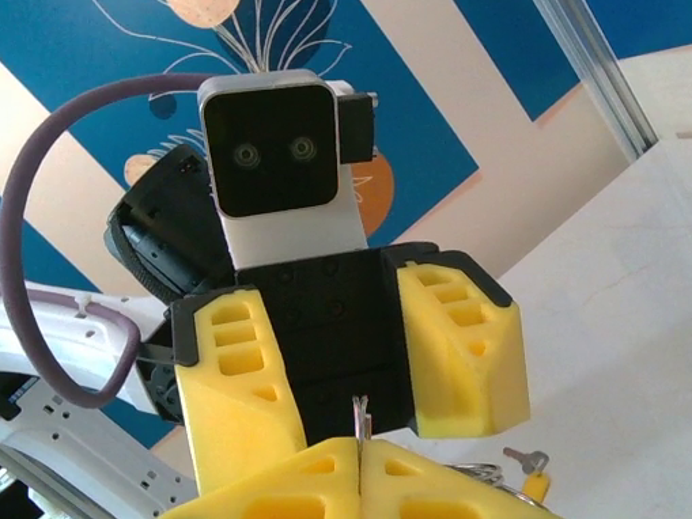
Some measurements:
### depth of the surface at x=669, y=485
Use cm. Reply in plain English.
Somewhere near 38.4 cm.

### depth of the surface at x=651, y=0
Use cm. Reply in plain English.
Somewhere near 66.2 cm.

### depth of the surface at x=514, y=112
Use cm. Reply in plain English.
Somewhere near 81.4 cm.

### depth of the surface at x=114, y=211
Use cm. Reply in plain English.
Somewhere near 24.7 cm.

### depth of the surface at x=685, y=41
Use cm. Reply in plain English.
Somewhere near 65.9 cm.

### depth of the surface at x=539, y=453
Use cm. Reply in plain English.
Somewhere near 48.7 cm.

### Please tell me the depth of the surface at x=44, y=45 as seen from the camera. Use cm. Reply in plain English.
Estimated at 68.7 cm.

